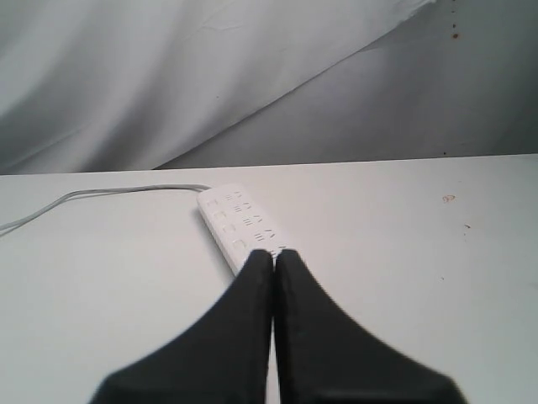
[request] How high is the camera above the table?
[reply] It's 28.3 centimeters up.
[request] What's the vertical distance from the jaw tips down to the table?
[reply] The drop is 20.2 centimeters.
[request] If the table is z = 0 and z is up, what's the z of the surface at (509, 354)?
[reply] Its height is 0.0 centimeters.
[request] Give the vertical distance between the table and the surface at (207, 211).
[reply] Its height is 2.6 centimeters.
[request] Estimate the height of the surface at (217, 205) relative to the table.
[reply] Its height is 2.7 centimeters.
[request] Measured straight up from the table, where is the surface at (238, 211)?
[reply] Its height is 2.6 centimeters.
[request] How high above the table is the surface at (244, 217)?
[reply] It's 2.7 centimeters up.
